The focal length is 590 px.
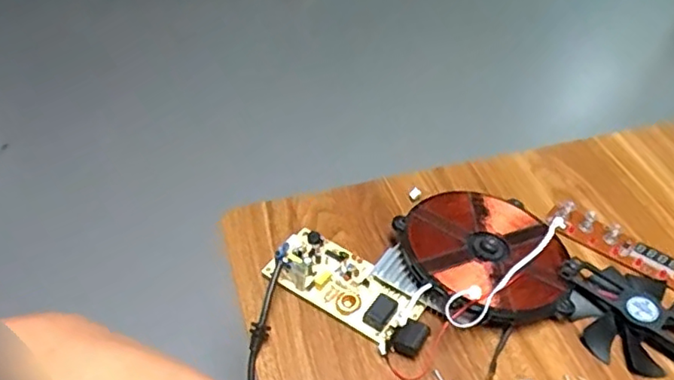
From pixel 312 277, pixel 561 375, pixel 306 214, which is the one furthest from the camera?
pixel 306 214

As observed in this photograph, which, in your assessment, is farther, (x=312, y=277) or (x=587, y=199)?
(x=587, y=199)

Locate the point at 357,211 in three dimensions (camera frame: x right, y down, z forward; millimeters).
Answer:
(20, 23, 612)

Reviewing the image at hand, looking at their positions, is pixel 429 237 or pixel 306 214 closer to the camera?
pixel 429 237

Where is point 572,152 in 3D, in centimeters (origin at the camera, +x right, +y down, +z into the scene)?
(26.2, -3.9, 68.0)

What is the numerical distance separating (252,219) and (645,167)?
0.43 metres

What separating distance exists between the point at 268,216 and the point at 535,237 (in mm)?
264

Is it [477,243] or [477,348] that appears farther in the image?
[477,243]

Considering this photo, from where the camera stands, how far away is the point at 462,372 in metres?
0.49

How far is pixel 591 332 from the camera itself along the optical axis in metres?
0.52

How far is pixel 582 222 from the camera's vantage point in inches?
23.91

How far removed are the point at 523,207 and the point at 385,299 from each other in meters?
0.19

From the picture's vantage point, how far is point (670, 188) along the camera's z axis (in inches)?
25.58

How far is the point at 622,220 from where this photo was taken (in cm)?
63.7

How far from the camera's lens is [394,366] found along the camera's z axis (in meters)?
0.49

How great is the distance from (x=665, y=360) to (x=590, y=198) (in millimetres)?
200

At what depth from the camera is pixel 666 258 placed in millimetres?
574

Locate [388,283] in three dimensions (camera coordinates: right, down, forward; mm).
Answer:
(47, 86, 539)

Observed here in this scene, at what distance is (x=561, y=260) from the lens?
55.7cm

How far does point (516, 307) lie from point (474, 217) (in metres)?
0.11

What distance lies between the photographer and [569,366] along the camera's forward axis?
1.639 ft

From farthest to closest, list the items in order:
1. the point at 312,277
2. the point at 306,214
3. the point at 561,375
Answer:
1. the point at 306,214
2. the point at 312,277
3. the point at 561,375

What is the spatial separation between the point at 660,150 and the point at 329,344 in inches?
17.20
